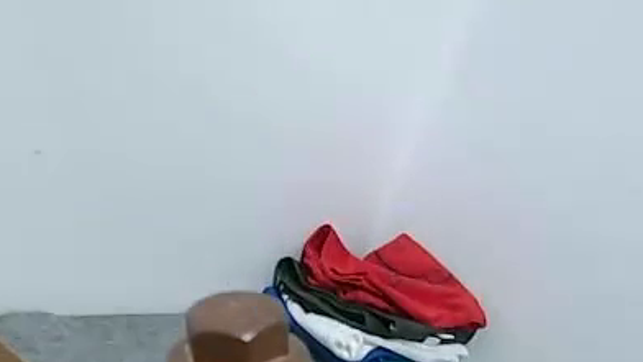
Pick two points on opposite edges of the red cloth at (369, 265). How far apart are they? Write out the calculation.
Physical size ≈ 18.5 cm
Edge pixels: (304, 245), (475, 297)
Size in the image = √((475 − 304)² + (297 − 245)²) = 179 px
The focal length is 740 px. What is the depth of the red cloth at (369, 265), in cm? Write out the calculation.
Distance = focal length × physical size ÷ size in the image = 740 × 18.5 ÷ 179 = 76.5 cm
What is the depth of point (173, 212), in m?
0.637
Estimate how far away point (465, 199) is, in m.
0.774
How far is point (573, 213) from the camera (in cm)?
69.7
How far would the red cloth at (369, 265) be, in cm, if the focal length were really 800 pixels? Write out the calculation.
Distance = focal length × physical size ÷ size in the image = 800 × 18.5 ÷ 179 = 82.7 cm
